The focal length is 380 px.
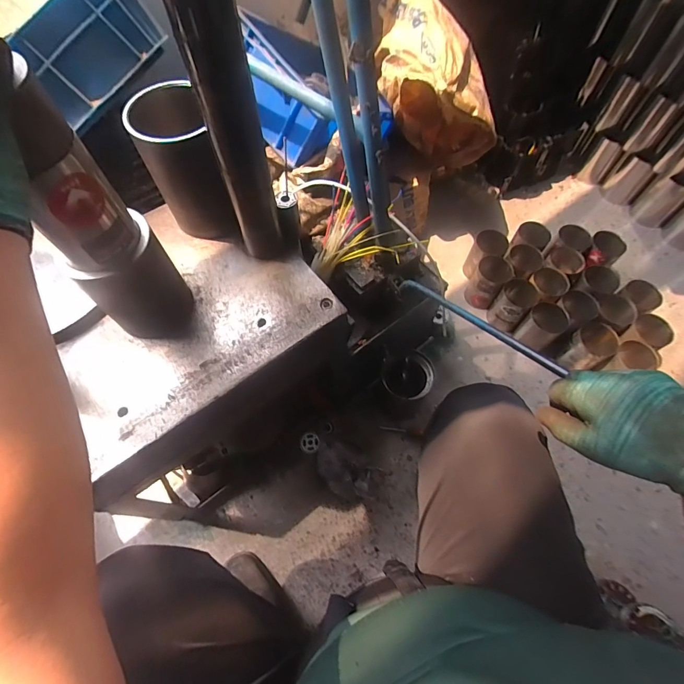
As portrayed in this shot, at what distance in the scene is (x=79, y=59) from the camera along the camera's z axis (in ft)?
1.835

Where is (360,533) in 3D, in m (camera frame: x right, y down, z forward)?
(0.040, 0.427, 0.852)

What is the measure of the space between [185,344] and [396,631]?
0.442m

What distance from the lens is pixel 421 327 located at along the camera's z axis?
105.3 cm

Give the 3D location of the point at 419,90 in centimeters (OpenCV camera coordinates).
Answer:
(21.0, -68.2, 103.2)

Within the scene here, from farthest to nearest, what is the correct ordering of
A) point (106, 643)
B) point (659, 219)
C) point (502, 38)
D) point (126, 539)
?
point (659, 219)
point (502, 38)
point (126, 539)
point (106, 643)

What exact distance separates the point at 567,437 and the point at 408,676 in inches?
9.98

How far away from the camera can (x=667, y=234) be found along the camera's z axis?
132.2cm

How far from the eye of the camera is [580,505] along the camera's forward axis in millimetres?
867

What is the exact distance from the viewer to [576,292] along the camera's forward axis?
1.029m

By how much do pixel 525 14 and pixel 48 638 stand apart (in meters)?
1.564

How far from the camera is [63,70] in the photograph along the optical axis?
557 mm

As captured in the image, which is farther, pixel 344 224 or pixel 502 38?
pixel 502 38

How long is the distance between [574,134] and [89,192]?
4.961 ft

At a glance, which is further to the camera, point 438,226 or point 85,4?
point 438,226

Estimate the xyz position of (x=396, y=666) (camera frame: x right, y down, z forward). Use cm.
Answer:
(4.6, 27.4, 32.2)

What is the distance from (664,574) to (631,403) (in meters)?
0.768

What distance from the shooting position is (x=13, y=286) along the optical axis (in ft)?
0.900

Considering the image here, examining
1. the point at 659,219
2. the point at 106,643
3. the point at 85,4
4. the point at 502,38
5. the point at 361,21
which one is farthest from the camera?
the point at 659,219

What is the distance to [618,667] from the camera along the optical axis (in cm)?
26.3

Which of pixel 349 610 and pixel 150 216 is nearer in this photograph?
pixel 349 610

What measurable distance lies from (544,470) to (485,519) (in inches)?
3.78

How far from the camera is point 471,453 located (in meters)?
0.463
